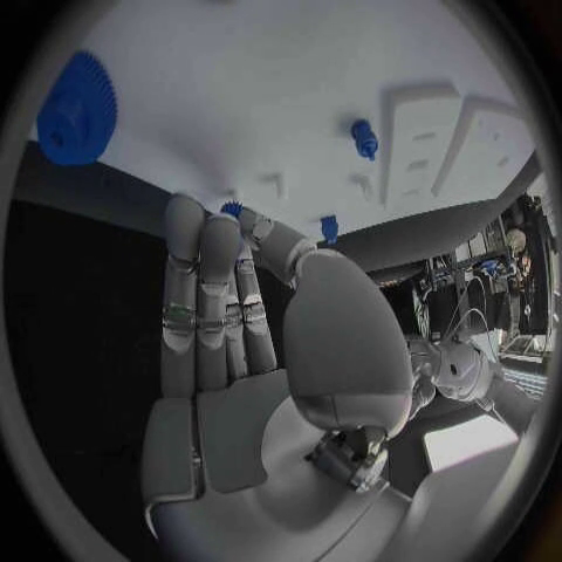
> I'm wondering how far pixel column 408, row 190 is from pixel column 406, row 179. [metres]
Approx. 0.019 meters.
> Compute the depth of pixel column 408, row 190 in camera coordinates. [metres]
Approx. 0.113 meters.
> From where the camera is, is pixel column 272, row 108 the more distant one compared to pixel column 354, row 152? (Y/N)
N.
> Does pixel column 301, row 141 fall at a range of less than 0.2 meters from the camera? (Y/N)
Y.
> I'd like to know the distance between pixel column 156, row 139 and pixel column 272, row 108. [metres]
Approx. 0.071 meters.
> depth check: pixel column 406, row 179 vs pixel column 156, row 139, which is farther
Pixel column 406, row 179.
